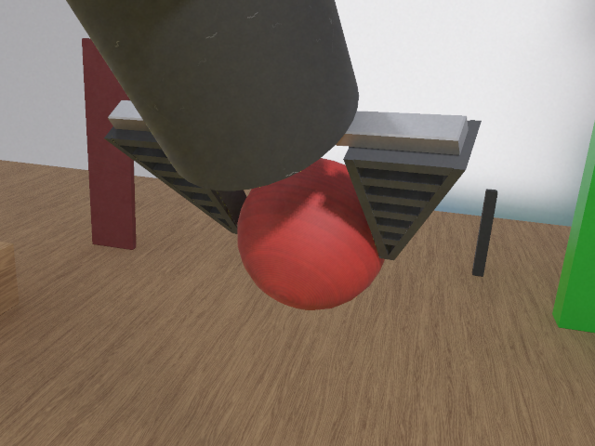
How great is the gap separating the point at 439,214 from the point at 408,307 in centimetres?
159.3

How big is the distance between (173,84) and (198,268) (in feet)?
9.151

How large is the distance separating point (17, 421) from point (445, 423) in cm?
129.7

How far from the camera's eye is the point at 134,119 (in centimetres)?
19.3

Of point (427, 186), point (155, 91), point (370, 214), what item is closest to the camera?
point (155, 91)

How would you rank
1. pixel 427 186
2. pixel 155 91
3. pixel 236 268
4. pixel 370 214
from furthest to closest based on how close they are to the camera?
pixel 236 268 → pixel 370 214 → pixel 427 186 → pixel 155 91

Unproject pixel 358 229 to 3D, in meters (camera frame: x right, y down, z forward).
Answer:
(0.020, 0.002, 0.192)

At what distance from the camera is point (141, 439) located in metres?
1.653

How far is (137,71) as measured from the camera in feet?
0.427

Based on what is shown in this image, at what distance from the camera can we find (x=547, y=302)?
273.0cm

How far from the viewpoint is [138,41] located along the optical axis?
0.400 ft

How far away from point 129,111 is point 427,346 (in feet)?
7.245

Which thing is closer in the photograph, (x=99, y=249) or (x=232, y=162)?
(x=232, y=162)

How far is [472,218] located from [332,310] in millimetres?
1859

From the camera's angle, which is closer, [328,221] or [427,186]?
[427,186]

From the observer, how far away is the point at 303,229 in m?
0.188

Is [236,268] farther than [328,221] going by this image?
Yes

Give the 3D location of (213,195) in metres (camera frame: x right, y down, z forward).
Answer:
(-0.030, -0.010, 0.207)

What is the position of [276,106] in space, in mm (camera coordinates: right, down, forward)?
(-5, -28, 137)

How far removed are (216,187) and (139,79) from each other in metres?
0.037

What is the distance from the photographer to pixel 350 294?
0.663 ft

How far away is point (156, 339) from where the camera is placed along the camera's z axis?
2188 millimetres

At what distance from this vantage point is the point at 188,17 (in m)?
0.116
